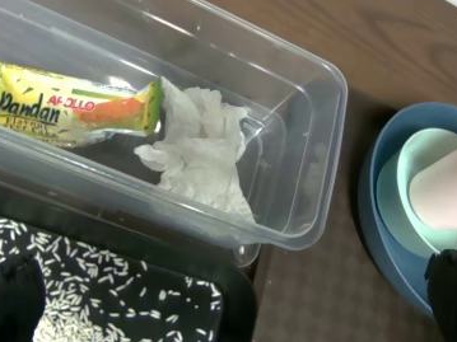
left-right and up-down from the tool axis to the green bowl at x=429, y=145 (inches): right by 6.9 and down by 4.1
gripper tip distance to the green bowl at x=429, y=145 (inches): 12.8
